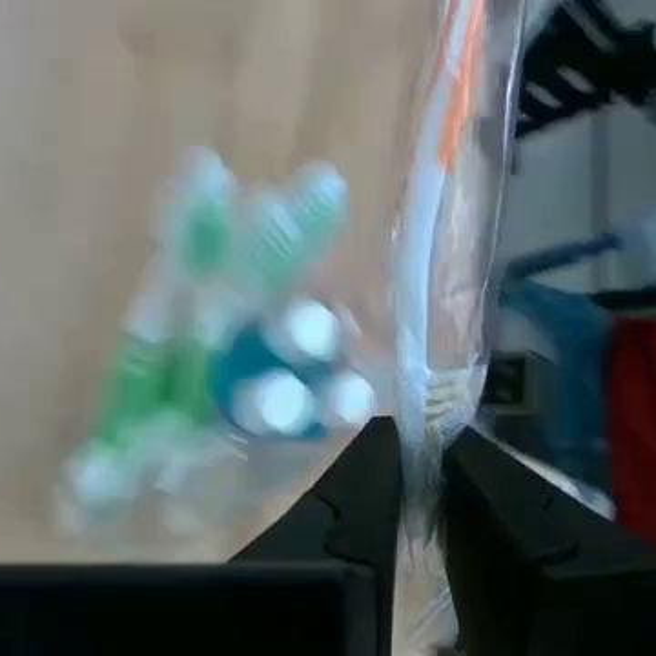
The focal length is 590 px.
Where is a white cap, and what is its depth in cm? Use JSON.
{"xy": [274, 398], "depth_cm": 23.4}
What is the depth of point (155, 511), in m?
0.281
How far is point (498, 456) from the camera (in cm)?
8.7
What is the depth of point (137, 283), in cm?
29.2
